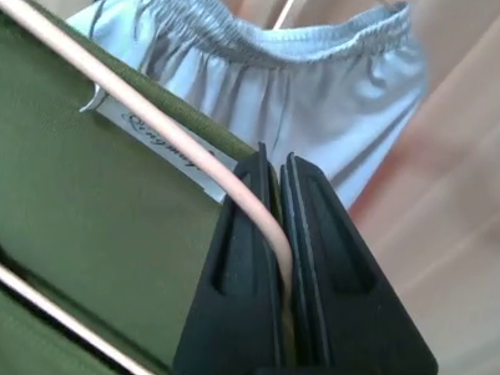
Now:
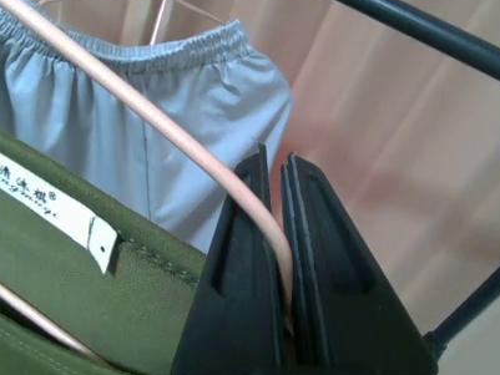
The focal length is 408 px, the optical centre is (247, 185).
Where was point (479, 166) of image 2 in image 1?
out of view
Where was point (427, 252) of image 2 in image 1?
out of view
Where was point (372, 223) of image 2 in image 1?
[493, 262]
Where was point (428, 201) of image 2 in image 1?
out of view
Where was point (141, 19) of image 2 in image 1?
out of view
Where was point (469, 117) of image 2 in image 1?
out of view
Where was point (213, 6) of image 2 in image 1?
out of view
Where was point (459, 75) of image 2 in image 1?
out of view
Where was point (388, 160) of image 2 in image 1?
out of view
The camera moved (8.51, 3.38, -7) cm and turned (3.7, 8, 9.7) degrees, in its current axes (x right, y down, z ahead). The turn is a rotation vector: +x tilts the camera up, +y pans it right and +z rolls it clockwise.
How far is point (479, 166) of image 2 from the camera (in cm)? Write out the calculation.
Match in image 1: out of view, so can't triangulate
Estimated depth: about 61.3 cm
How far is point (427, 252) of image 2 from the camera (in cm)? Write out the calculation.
Match in image 1: out of view, so can't triangulate
Estimated depth: about 72.9 cm
